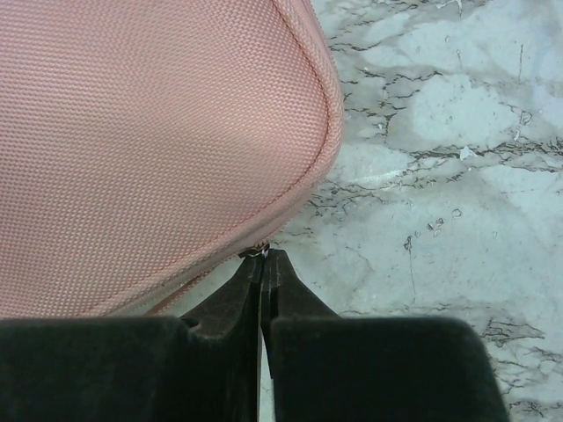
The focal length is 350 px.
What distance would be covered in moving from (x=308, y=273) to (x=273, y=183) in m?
0.112

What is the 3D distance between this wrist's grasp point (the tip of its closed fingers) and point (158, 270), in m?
0.048

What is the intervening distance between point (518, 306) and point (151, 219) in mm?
230

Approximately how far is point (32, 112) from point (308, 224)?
0.144 meters

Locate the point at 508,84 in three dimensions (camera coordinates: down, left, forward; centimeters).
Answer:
(-7.9, -13.9, 21.0)

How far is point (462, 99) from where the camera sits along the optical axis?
8.25 inches

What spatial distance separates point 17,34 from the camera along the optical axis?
0.383 feet

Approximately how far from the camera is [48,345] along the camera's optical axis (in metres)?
0.032

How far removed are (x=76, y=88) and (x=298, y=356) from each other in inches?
4.77

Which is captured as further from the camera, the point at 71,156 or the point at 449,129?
the point at 449,129

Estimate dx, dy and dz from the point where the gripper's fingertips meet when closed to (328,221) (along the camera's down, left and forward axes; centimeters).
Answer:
(-1.3, -3.4, 6.2)

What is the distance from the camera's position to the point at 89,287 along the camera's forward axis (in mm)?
116

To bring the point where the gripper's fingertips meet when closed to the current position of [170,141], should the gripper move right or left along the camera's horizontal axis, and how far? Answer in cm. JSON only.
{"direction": "left", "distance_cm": 3.0}

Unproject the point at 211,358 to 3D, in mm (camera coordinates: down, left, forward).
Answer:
(19, 9, 44)

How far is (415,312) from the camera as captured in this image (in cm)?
21.8

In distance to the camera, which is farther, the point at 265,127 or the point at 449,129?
the point at 449,129

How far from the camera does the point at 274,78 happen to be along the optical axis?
11.2cm

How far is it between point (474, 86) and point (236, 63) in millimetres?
167

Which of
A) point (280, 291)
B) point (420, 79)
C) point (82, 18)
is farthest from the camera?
point (420, 79)

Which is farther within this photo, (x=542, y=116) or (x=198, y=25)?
(x=542, y=116)

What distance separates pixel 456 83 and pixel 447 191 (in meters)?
0.066

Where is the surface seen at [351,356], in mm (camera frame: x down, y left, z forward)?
(13, -6, 32)

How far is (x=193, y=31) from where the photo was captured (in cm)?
11.2

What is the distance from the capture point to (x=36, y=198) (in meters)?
0.115

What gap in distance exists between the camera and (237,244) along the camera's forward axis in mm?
117

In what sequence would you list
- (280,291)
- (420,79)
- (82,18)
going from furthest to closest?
(420,79) → (82,18) → (280,291)

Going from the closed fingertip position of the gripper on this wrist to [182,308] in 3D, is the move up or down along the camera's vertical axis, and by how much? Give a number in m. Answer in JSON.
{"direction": "down", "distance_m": 0.039}
